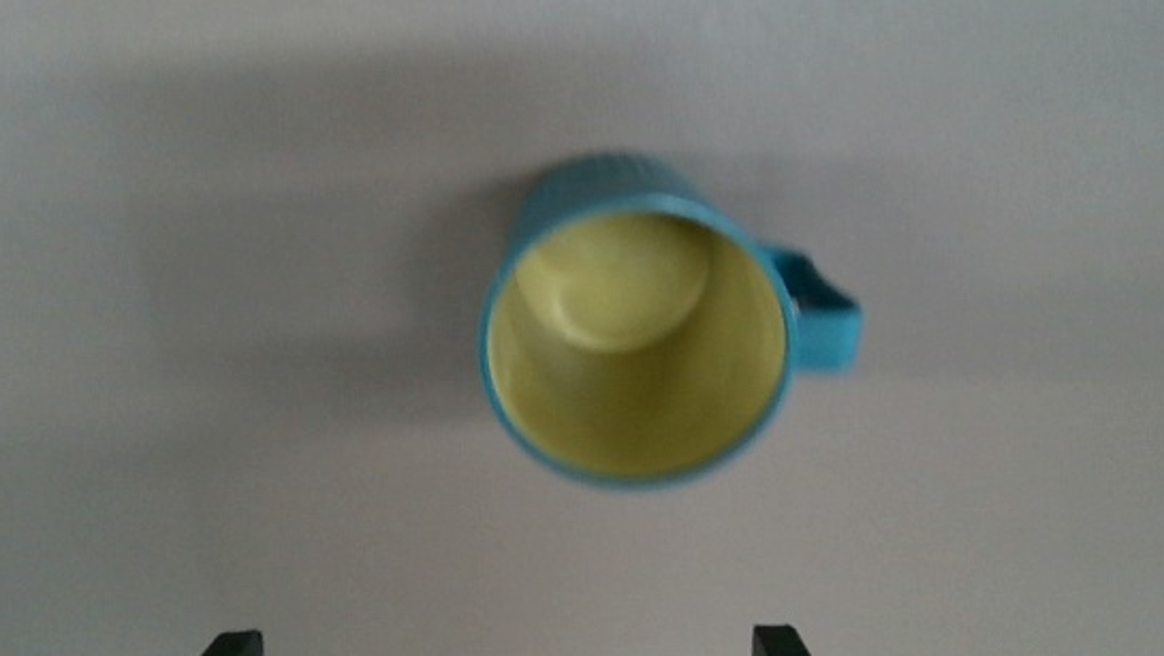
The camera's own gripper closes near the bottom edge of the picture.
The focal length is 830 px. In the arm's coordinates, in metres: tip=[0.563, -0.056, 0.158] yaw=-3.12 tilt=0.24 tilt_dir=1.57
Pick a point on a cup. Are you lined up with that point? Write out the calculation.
Cup: at (641, 347)
Where the gripper would land: (533, 349)
Gap right in the picture ≈ 0.041 m
Gap up in the picture ≈ 0.001 m
Picture right, in the arm's axes = (cos(yaw), sin(yaw)) = (cos(-3.12), sin(-3.12)) = (-1.000, -0.022)
Picture up, in the arm's axes = (-sin(yaw), cos(yaw)) = (0.022, -1.000)
Move = gap right × picture right + gap up × picture up = 0.041 × (-1.000, -0.022) + 0.001 × (0.022, -1.000) = (-0.041, -0.002) m
Target = tip + move = (0.563, -0.056) + (-0.041, -0.002) = (0.522, -0.058) m
Length of the move = √((-0.041)² + (-0.002)²) = 0.041 m
Lined up (within 0.02 m)? 0.041 ≥ 0.02, so no
